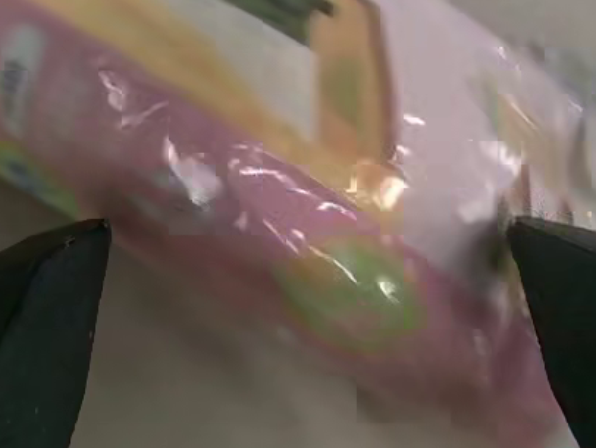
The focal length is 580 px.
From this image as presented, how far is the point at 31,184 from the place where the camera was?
0.321 feet

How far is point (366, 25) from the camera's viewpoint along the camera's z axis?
0.11 metres

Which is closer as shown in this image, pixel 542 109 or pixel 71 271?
pixel 71 271

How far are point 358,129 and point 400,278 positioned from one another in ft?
0.08

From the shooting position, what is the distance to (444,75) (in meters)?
0.11

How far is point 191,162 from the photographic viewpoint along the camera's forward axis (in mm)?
83

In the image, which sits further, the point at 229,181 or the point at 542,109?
the point at 542,109

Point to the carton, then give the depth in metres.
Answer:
(232, 124), 0.084 metres

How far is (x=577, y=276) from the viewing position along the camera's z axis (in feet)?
0.28

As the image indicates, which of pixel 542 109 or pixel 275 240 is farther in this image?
pixel 542 109

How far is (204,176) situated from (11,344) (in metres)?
0.04

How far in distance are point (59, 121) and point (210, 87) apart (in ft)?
0.07

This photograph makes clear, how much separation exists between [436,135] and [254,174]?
3.8cm

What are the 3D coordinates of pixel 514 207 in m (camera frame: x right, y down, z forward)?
(0.039, -0.003, 0.108)

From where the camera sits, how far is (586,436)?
80mm

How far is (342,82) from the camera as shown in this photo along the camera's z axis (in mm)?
99

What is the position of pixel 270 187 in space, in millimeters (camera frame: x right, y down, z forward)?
(-4, -5, 86)

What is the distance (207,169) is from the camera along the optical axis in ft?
0.28
